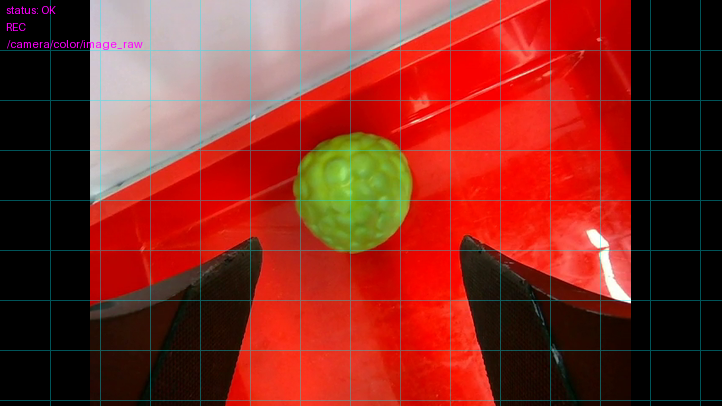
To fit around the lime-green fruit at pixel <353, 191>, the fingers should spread seven centimetres.
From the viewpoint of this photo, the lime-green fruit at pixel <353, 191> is eighteen centimetres away.
